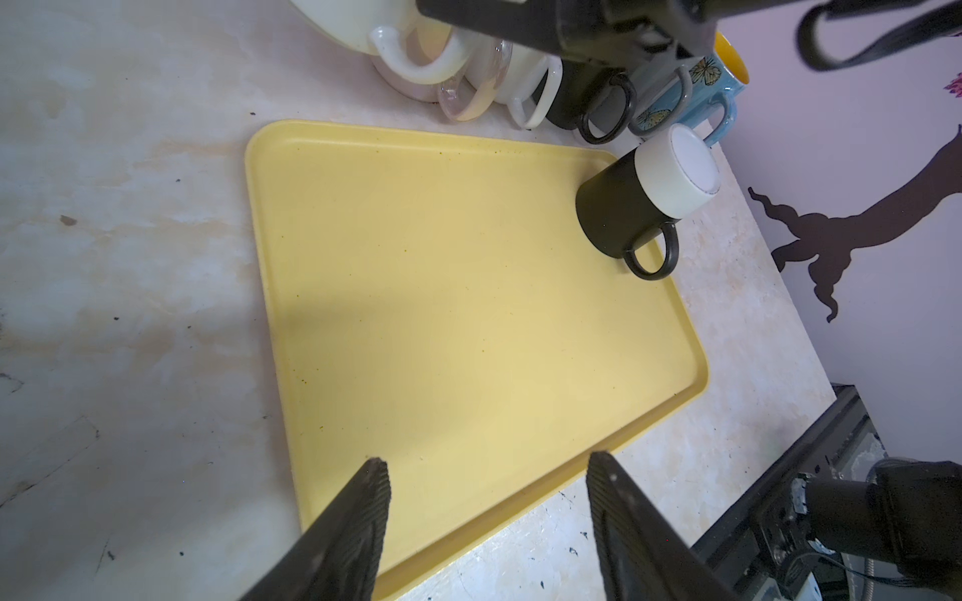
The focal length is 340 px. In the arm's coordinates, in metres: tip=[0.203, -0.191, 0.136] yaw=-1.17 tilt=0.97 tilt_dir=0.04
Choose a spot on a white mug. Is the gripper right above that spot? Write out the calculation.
White mug: at (369, 26)
Spot straight below the gripper: (385, 464)
Offset right in the picture ≈ -0.051 m
Offset up in the picture ≈ 0.176 m
Picture right, in the arm's axes = (cos(yaw), sin(yaw)) = (cos(-1.17), sin(-1.17)) = (0.390, -0.921)
Picture up, in the arm's axes = (-sin(yaw), cos(yaw)) = (0.921, 0.390)
Move = offset right × picture right + offset up × picture up = -0.051 × (0.390, -0.921) + 0.176 × (0.921, 0.390) = (0.142, 0.116) m
New position = tip + move = (0.203, -0.191) + (0.142, 0.116) = (0.345, -0.075) m
Length of the move = √(0.142² + 0.116²) = 0.183 m
Lined up (within 0.02 m)? 0.183 ≥ 0.02, so no
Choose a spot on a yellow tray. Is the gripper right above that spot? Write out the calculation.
Yellow tray: at (479, 351)
Spot straight below the gripper: (385, 464)
Offset right in the picture ≈ 0.059 m
Offset up in the picture ≈ 0.068 m
Picture right, in the arm's axes = (cos(yaw), sin(yaw)) = (cos(-1.17), sin(-1.17)) = (0.390, -0.921)
Picture up, in the arm's axes = (-sin(yaw), cos(yaw)) = (0.921, 0.390)
Move = offset right × picture right + offset up × picture up = 0.059 × (0.390, -0.921) + 0.068 × (0.921, 0.390) = (0.086, -0.028) m
New position = tip + move = (0.203, -0.191) + (0.086, -0.028) = (0.289, -0.219) m
Length of the move = √(0.086² + (-0.028)²) = 0.090 m
Lined up (within 0.02 m)? 0.090 ≥ 0.02, so no
